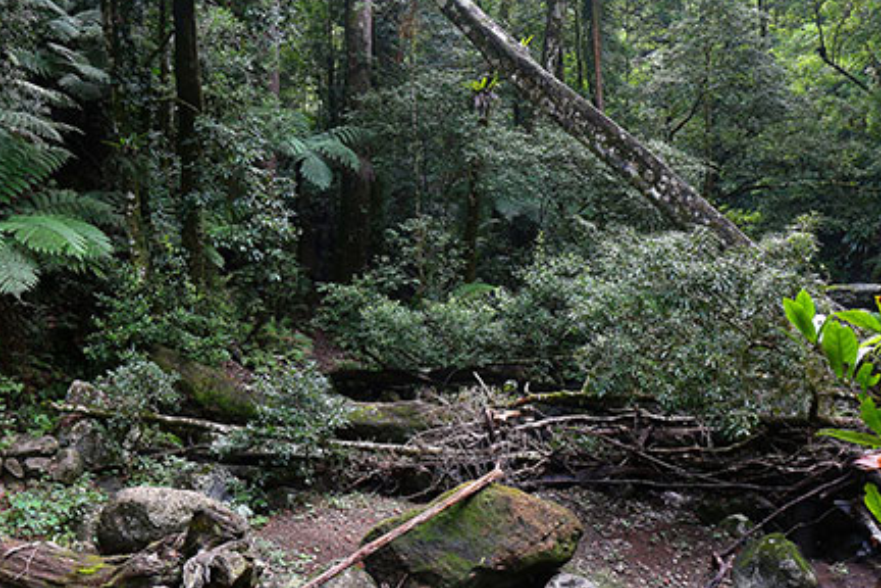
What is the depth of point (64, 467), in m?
4.984
